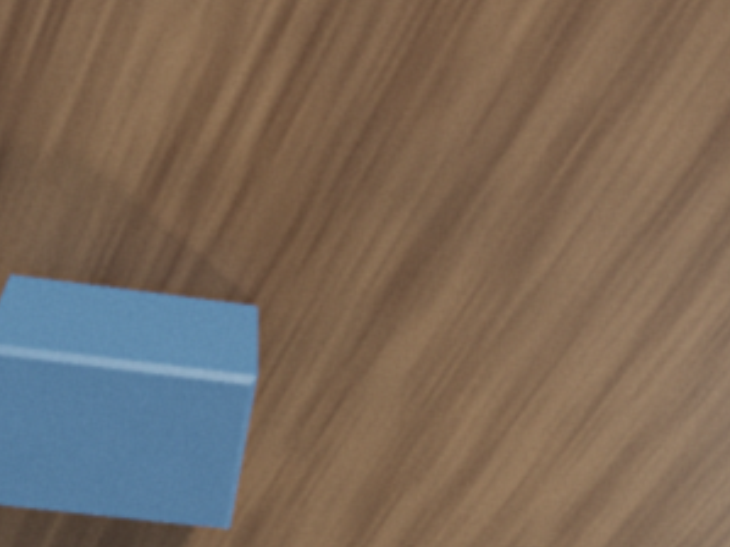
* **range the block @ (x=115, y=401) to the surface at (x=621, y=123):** 103 mm
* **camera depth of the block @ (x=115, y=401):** 180 mm
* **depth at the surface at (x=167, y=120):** 184 mm
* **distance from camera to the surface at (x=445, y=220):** 199 mm
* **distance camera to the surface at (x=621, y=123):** 193 mm
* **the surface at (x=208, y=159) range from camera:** 189 mm
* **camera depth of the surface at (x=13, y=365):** 175 mm
